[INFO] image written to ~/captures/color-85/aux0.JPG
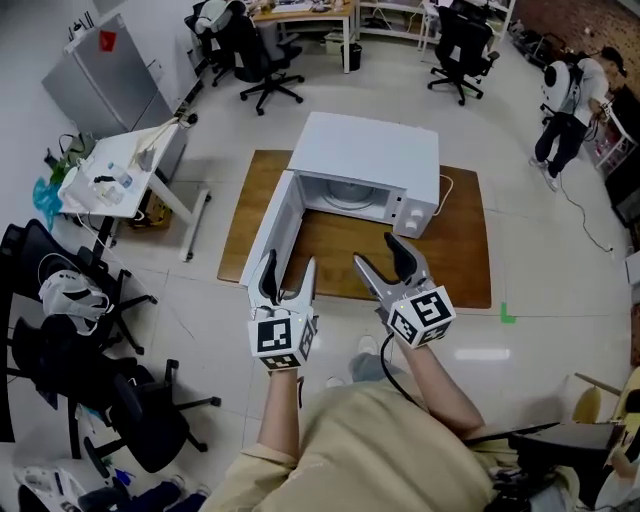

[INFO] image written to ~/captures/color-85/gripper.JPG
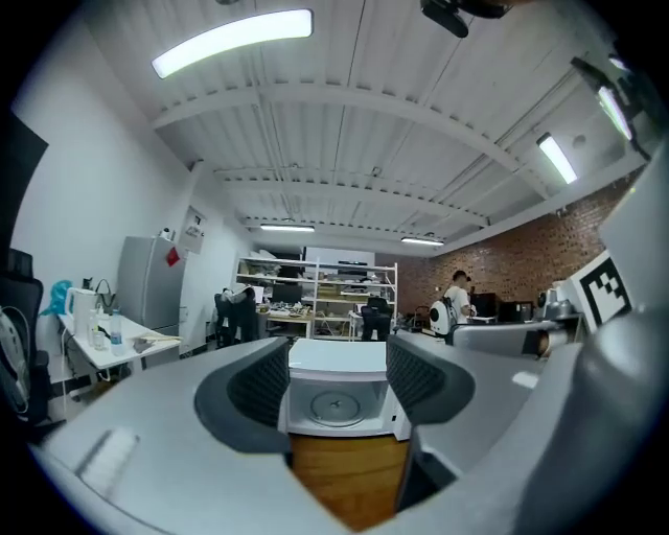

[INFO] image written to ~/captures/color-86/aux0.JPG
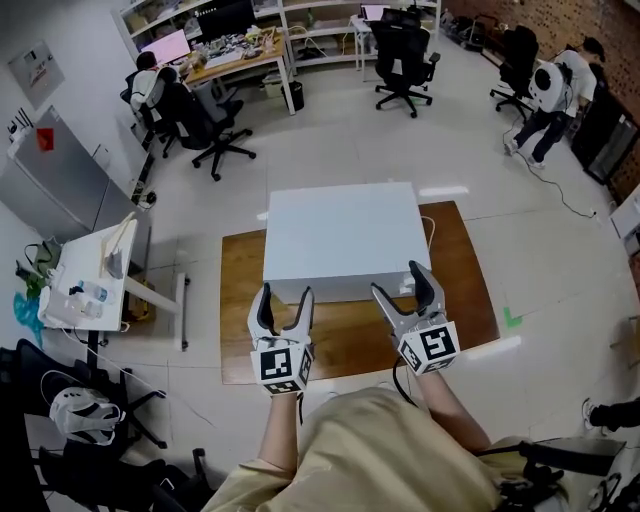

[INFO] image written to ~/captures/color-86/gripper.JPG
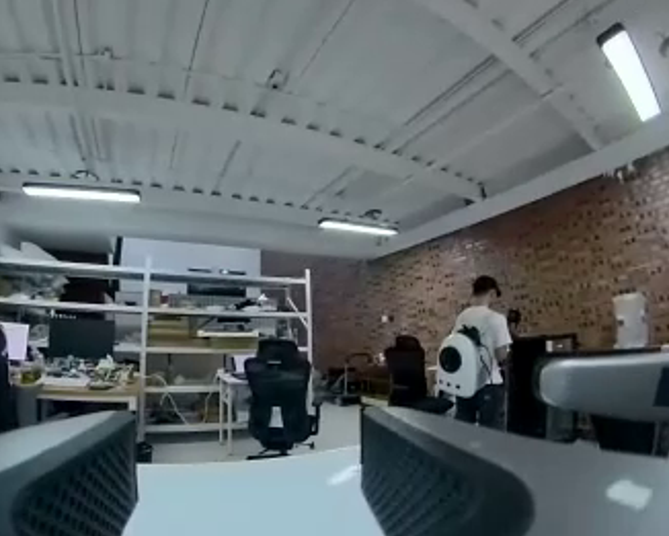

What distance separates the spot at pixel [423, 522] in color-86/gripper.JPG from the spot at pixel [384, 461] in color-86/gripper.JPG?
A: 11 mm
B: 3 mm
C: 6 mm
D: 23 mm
D: 23 mm
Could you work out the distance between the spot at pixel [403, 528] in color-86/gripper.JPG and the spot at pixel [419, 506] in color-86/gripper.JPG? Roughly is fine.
11 mm
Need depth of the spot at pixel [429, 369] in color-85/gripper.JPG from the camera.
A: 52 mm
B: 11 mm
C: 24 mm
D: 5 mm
A: 52 mm
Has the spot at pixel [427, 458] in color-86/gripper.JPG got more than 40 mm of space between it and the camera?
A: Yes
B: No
A: Yes
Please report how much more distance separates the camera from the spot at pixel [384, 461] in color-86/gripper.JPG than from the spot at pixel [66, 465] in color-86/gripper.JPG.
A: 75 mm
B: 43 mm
B: 43 mm
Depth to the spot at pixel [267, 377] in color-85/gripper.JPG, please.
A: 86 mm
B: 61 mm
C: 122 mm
B: 61 mm
